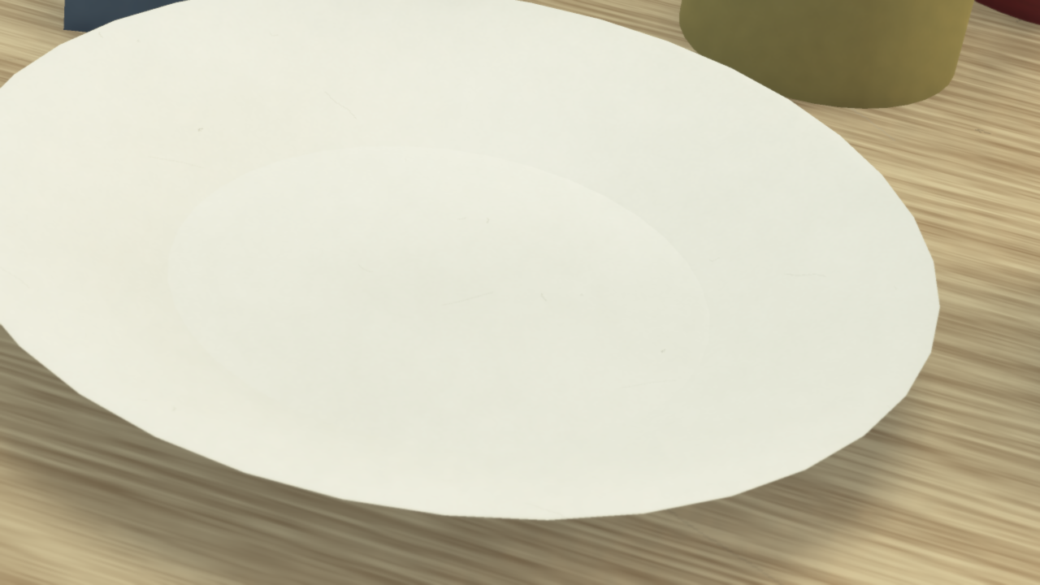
* **spatial distance pixel 502,437 to the plate at 453,254 (mm):** 52
* **pixel 910,70 / pixel 503,75 distance (mm):** 90
* **depth of the plate at 453,254 (mm):** 410
